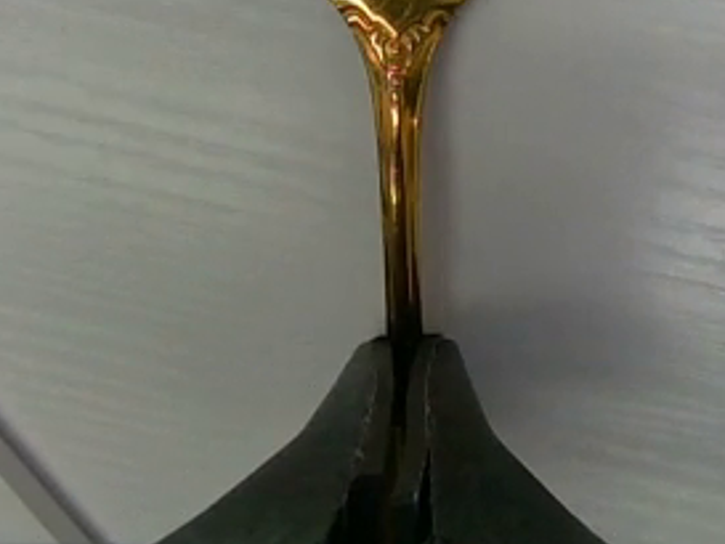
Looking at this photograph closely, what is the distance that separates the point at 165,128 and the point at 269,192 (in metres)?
0.016

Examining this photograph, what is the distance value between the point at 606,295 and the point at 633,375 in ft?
0.044

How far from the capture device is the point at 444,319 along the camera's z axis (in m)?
0.148

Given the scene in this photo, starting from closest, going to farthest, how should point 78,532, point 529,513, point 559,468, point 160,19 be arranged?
point 529,513 → point 160,19 → point 559,468 → point 78,532

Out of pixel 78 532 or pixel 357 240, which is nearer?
pixel 357 240

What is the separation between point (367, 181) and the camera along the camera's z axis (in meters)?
0.141

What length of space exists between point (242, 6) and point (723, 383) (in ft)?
0.273

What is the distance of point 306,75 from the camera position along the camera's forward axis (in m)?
0.136

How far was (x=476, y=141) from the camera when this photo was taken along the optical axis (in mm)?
136

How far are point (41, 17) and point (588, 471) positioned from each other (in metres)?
0.099

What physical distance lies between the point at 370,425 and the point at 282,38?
5.3cm

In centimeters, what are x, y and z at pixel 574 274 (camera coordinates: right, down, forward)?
(2.9, 0.0, 14.2)

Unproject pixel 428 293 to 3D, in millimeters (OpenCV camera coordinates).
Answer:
(9, 3, 147)

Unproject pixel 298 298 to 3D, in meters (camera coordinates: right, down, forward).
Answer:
(-0.009, 0.004, 0.151)

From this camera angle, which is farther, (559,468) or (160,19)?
(559,468)

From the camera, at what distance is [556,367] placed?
149 mm

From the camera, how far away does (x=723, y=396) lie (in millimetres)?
146

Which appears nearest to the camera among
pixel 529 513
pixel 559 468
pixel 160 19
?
pixel 529 513

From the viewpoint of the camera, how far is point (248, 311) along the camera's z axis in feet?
0.503

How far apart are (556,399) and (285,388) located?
4.0 centimetres

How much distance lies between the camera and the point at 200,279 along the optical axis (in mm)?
152

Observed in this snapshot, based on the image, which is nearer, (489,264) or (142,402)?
(489,264)

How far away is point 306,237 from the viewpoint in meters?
0.146
